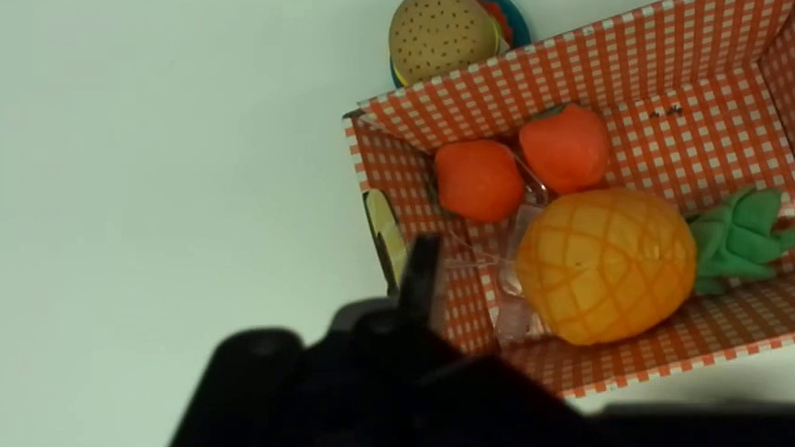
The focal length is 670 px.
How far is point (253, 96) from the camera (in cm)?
49.3
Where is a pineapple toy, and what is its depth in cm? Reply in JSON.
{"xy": [612, 256], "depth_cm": 35.1}
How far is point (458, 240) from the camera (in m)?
0.42
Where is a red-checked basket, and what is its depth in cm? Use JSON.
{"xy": [726, 80], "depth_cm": 42.5}
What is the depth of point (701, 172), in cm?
42.4
